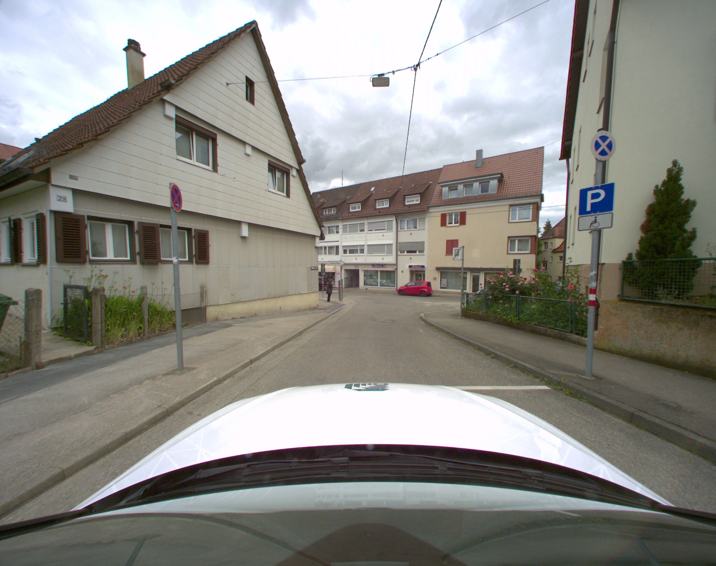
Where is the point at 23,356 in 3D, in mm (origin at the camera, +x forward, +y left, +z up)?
(4016, 5089, -1107)

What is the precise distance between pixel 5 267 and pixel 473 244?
2885 cm

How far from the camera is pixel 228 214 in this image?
8.88 meters

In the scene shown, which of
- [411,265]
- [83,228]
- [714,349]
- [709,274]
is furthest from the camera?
[411,265]

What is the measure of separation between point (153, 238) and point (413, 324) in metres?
8.75

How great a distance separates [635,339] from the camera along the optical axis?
15.8 feet

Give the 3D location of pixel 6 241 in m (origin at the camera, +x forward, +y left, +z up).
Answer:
(7.06, 9.41, 1.03)

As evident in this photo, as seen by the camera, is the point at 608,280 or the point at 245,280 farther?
the point at 245,280

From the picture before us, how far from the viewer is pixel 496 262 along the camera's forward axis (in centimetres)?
2596

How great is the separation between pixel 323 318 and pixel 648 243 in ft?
31.6

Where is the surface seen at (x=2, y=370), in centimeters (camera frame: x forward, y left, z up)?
(372, 501, -122)

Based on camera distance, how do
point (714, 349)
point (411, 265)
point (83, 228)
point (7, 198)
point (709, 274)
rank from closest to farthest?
point (714, 349) < point (709, 274) < point (83, 228) < point (7, 198) < point (411, 265)

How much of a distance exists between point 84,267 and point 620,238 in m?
11.4

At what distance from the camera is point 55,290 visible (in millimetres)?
5680

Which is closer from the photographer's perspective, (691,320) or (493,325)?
(691,320)

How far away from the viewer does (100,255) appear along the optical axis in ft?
21.8

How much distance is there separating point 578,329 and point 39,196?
12491 mm

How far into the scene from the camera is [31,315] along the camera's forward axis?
13.3ft

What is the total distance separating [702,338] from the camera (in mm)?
3929

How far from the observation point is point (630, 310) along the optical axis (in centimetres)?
491

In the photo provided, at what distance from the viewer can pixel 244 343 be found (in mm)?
6127

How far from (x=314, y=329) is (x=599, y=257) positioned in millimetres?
7679

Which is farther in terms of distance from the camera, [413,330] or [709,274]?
[413,330]
